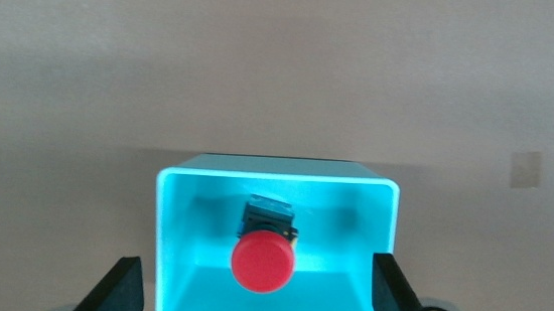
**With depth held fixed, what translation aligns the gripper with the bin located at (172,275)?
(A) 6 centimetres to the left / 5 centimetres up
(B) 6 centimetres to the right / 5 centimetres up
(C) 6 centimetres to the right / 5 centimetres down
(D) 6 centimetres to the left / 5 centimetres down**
D

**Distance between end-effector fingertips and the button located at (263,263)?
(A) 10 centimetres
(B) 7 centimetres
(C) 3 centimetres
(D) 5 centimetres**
B

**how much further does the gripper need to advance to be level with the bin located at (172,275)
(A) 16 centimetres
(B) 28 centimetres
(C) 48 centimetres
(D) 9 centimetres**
D

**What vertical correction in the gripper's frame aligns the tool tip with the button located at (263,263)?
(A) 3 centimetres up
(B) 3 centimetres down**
B

